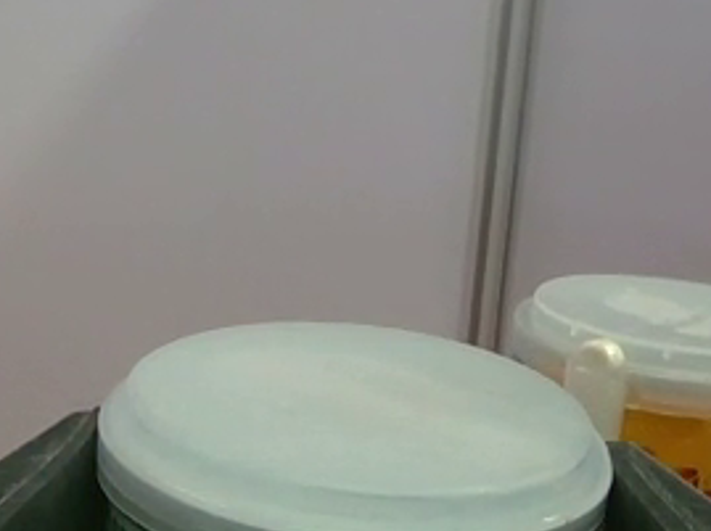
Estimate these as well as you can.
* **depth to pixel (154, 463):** 118 mm.
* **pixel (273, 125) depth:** 641 mm.
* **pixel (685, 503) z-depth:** 113 mm.
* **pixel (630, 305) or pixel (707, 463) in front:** Pixel (707, 463).
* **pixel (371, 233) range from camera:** 739 mm.
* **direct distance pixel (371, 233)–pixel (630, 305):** 527 mm.
